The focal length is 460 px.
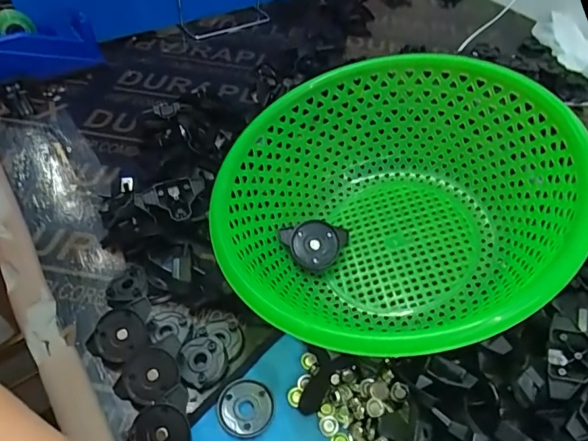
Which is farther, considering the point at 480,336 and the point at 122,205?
the point at 122,205

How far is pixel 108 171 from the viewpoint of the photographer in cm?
51.9

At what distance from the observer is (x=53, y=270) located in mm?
428

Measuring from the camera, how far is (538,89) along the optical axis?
0.33 m

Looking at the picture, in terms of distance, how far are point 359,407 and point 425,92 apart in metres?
0.26

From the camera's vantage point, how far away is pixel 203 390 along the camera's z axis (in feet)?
1.20

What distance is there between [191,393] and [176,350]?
3.7 centimetres

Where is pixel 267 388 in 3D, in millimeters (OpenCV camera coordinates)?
(-21, 132, 360)

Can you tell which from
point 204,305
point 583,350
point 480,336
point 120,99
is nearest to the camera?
point 480,336

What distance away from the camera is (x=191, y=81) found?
24.65 inches

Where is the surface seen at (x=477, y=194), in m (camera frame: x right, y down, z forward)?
(0.157, -0.022, 0.399)

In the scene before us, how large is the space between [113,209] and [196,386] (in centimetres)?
20.0

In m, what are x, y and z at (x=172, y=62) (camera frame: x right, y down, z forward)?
(-0.175, -0.226, 0.668)

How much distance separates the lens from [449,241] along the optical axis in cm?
38.5

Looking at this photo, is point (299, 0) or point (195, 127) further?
point (299, 0)

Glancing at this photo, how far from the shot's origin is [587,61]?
2.224ft

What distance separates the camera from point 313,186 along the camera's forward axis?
1.430 ft

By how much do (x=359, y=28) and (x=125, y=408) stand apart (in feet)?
2.13

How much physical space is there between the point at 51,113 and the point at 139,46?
184mm

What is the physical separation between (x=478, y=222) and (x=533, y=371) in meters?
0.12

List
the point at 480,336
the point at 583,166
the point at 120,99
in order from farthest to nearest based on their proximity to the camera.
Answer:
the point at 120,99 → the point at 583,166 → the point at 480,336

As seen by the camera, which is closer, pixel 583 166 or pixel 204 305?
pixel 583 166

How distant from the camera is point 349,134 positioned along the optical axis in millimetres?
430
